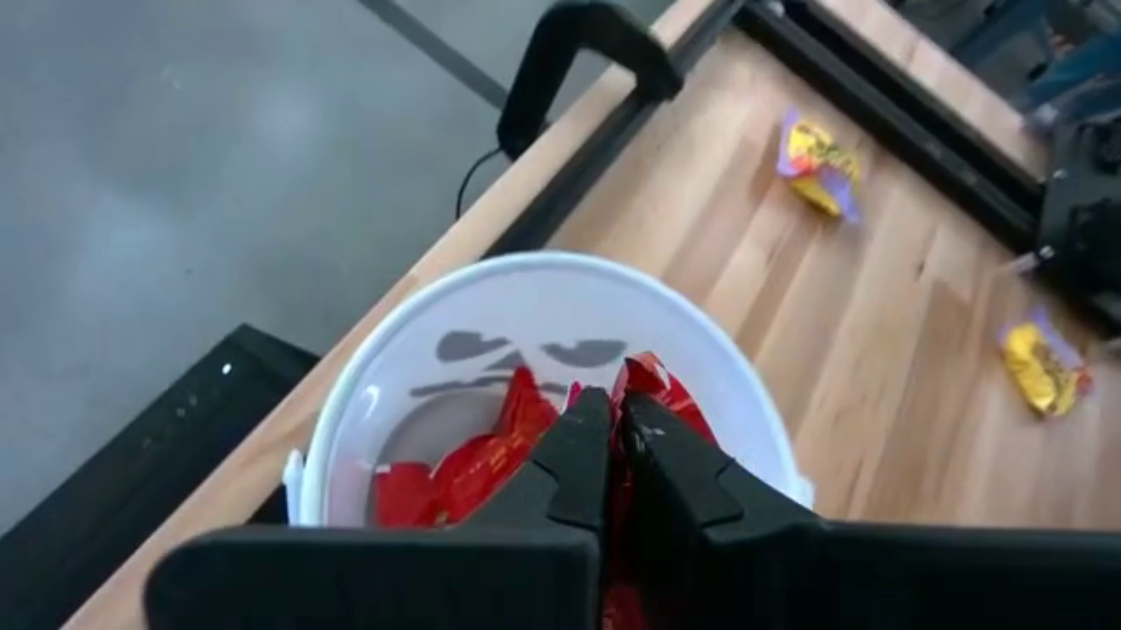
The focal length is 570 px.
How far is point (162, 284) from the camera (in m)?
1.033
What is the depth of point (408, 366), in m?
0.192
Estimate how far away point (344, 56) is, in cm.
134.0
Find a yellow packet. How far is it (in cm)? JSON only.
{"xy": [1044, 364], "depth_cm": 41.8}
